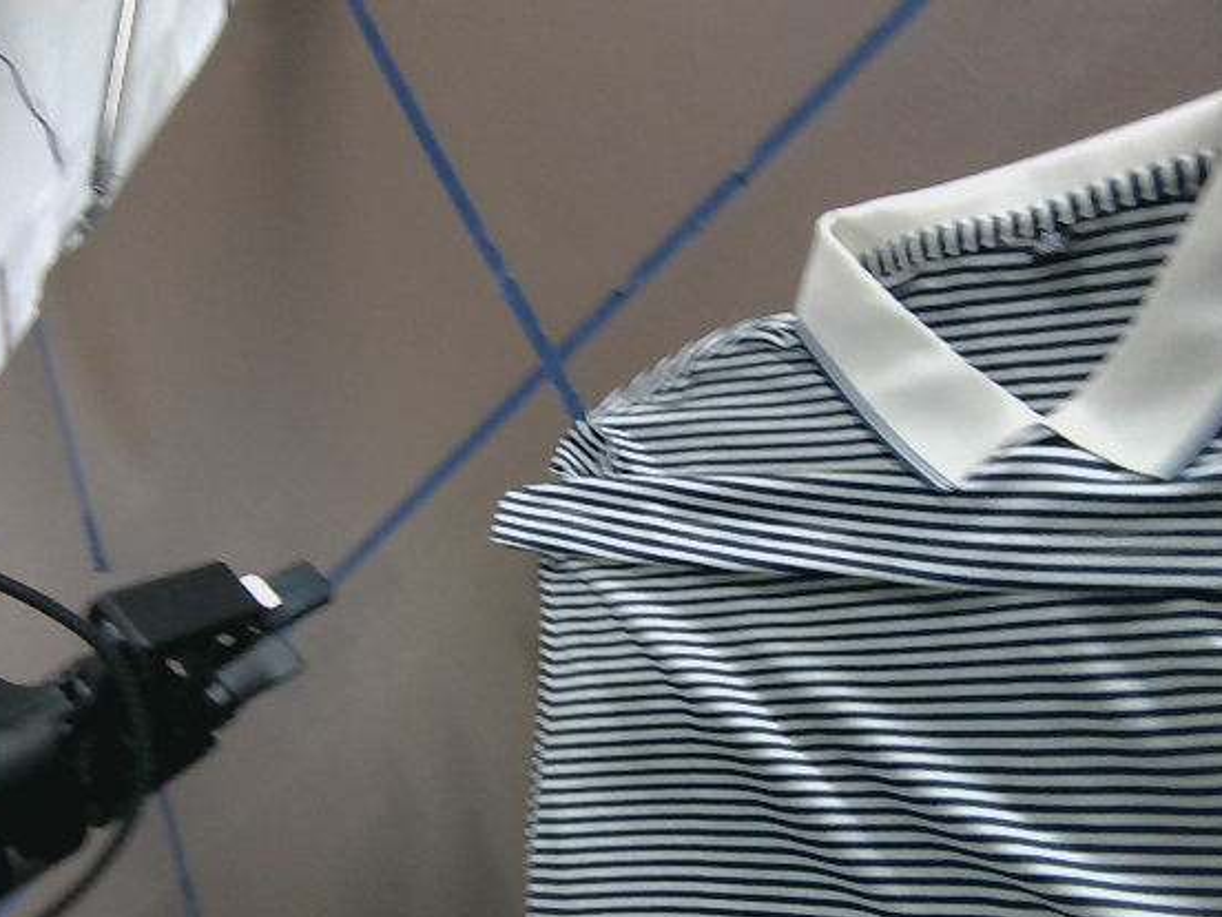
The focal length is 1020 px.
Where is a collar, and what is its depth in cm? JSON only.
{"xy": [1185, 364], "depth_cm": 34.5}
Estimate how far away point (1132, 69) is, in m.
0.37
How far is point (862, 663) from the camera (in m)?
0.40
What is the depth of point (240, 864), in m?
0.61
